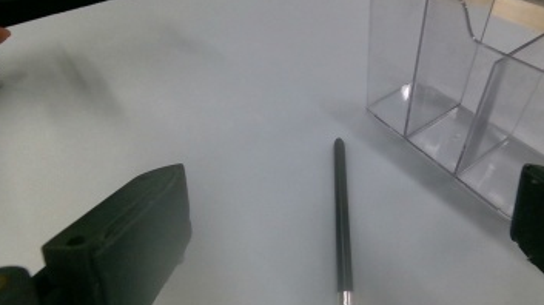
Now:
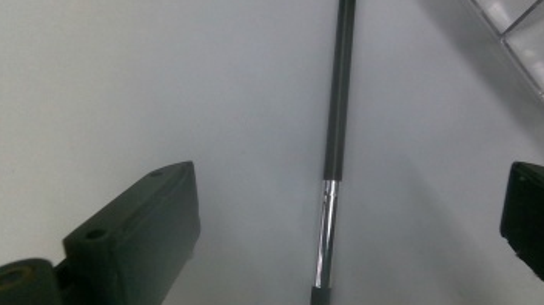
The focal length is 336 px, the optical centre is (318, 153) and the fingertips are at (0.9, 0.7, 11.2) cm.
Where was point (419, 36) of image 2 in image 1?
[396, 182]
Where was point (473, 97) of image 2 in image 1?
[446, 218]
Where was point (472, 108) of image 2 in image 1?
[447, 226]
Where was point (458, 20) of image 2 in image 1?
[421, 170]
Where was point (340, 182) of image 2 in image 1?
[352, 292]
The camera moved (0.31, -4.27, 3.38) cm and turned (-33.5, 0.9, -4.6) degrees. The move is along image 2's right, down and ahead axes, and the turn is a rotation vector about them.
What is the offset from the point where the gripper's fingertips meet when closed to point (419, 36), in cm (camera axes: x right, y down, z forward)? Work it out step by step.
In image 1: (396, 182)
Lens distortion: small
Corrected for the turn = (396, 182) rotated by (33.5, -0.9, 4.6) degrees = (406, -22)
Parallax in y = -22 - 36 = -58 px
Pixels from centre = -22 - 153 = -175 px
Depth = (focal length * move down - pixels from centre * move ahead) / parallax = (336 * (-4.27) - (-175) * 3.38) / (-58) = (-1434.72 - (-591.5)) / (-58) = -843.22 / (-58) = 14.5 cm
Right of the camera = (x - centre x) * depth / focal length = (419 - 318) * 14.5 / 336 = 4.4 cm
Down from the camera = (y - centre y) * depth / focal length = (36 - 153) * 14.5 / 336 = -5.0 cm
Offset = (right, down, depth) - fingertips = (4.4, -5.0, 14.5) - (0.9, 0.7, 11.2) = (3.5, -5.7, 3.3) cm
Between the fingers? no
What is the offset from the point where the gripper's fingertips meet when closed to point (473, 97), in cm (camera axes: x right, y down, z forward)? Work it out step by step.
In image 1: (446, 218)
Lens distortion: small
Corrected for the turn = (446, 218) rotated by (33.5, -0.9, 4.6) degrees = (449, 25)
Parallax in y = 25 - 97 = -72 px
Pixels from centre = 25 - 153 = -128 px
Depth = (focal length * move down - pixels from centre * move ahead) / parallax = (336 * (-4.27) - (-128) * 3.38) / (-72) = (-1434.72 - (-432.64)) / (-72) = -1002.08 / (-72) = 13.9 cm
Right of the camera = (x - centre x) * depth / focal length = (473 - 318) * 13.9 / 336 = 6.4 cm
Down from the camera = (y - centre y) * depth / focal length = (97 - 153) * 13.9 / 336 = -2.3 cm
Offset = (right, down, depth) - fingertips = (6.4, -2.3, 13.9) - (0.9, 0.7, 11.2) = (5.5, -3.0, 2.7) cm
Between the fingers? no
